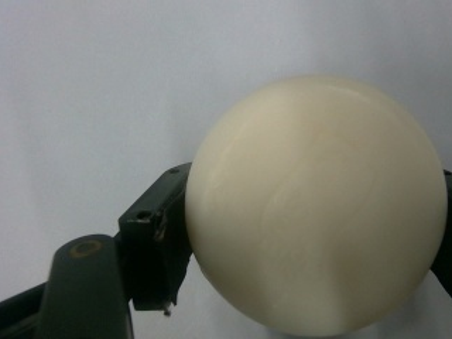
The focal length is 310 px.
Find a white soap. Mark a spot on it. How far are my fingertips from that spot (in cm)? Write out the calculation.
Where the fingertips would meet: at (297, 187), depth ≈ 11.2 cm
White soap: at (317, 191), depth ≈ 6.1 cm
Ahead = object depth − fingertip depth = 6.1 − 11.2 = -5.1 cm
Right of the fingertips ≈ 0.0 cm
Down from the fingertips ≈ -0.2 cm
Straight-line distance = √(ahead² + right² + down²) = √((-5.1)² + 0.0² + (-0.2)²) = 5.1 cm
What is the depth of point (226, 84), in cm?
10.9
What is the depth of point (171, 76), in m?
0.109
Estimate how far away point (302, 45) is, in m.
0.107
